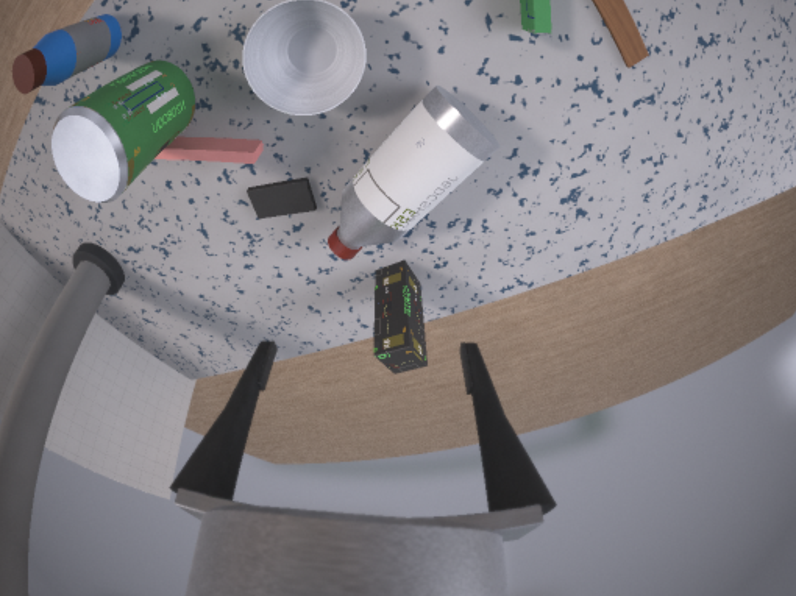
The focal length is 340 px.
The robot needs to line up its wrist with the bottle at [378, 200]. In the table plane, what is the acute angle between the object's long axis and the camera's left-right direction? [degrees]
51
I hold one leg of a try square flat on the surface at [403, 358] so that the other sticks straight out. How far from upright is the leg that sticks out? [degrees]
1
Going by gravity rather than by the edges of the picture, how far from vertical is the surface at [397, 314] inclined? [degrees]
0
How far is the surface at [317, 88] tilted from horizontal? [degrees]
50
